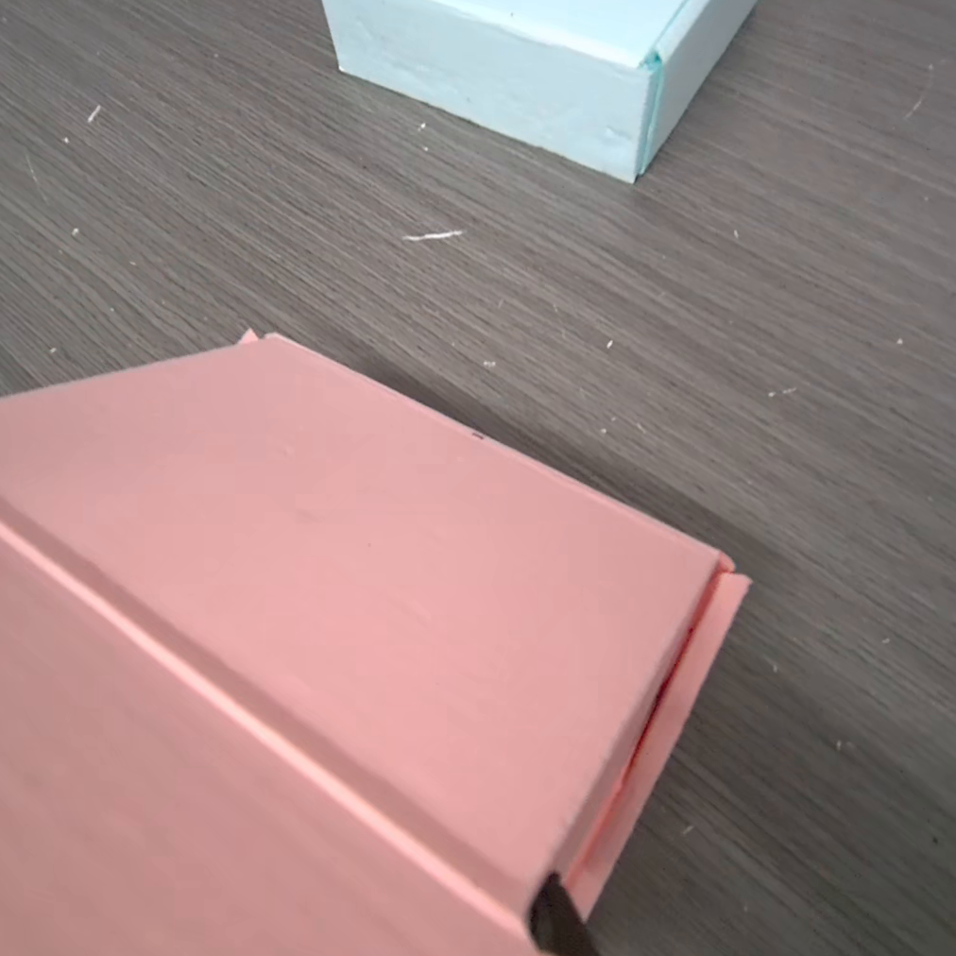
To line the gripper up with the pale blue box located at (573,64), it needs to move 4.1 centimeters to the right.
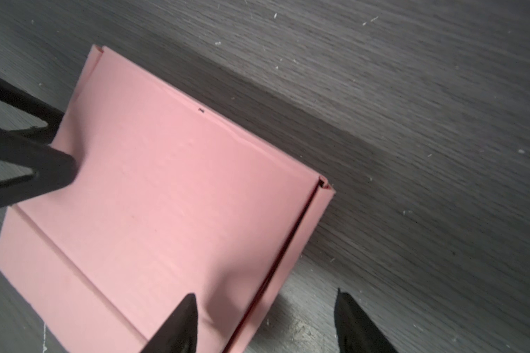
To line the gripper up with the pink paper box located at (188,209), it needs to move 3.6 centimeters to the left.
